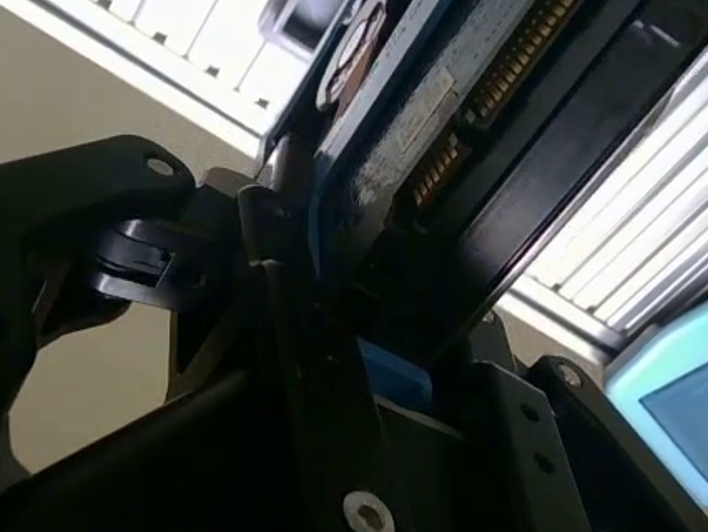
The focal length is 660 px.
The range from the camera to the spot at (688, 195) is 495 mm.
In this image, the depth of the disk at (492, 54) is roughly 106 mm.
The distance between the camera and the spot at (413, 482) comes out to 88 mm.
Straight-line distance, the spot at (688, 195) to the disk at (492, 54): 450 mm.
The estimated depth of the spot at (331, 190) from the camera is 141 mm.
